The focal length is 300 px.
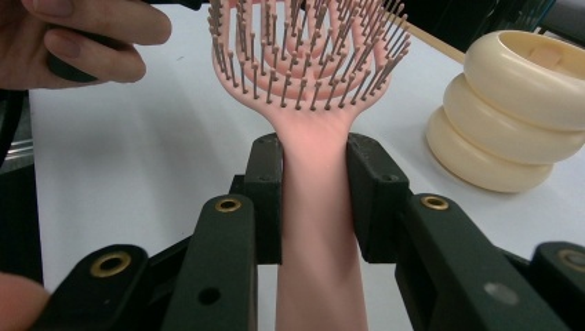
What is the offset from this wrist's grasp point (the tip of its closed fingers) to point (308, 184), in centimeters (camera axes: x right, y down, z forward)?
(-0.4, 0.0, -1.6)

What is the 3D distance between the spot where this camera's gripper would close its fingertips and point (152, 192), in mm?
132

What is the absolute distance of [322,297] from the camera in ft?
0.294

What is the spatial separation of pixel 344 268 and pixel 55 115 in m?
0.257

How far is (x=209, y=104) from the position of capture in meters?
0.272

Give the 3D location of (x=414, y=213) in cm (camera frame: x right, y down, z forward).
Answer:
(2.9, 1.1, 7.1)

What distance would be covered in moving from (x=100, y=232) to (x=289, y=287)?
0.137m

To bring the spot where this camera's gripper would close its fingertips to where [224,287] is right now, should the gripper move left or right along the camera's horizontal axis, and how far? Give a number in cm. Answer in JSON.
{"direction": "left", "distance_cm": 2.0}

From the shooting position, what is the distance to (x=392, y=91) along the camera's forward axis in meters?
0.340

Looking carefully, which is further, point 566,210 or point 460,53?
point 460,53

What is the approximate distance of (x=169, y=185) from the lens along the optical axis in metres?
0.203

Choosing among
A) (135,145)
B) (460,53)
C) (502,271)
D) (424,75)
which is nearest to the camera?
(502,271)

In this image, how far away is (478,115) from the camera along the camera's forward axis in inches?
8.57

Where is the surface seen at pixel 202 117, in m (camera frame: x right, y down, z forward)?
(-0.077, -0.041, 0.257)

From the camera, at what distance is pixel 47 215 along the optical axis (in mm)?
176

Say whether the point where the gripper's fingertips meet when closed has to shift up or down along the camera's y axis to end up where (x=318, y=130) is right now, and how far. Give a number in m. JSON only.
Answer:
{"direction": "up", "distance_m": 0.018}

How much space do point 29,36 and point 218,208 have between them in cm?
16.3

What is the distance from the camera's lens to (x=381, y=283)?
17.6 centimetres

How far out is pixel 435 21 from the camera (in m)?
1.306

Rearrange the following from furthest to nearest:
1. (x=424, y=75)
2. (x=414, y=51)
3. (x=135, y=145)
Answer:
(x=414, y=51) → (x=424, y=75) → (x=135, y=145)

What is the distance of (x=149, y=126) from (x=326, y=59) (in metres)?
0.190

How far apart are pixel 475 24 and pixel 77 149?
1.568 metres

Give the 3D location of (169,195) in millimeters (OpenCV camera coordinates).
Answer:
(-81, 20, 198)

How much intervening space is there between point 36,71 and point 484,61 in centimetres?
28.0

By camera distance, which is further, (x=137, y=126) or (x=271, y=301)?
(x=137, y=126)

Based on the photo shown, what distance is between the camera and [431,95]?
0.347m

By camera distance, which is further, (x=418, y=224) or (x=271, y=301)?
(x=271, y=301)
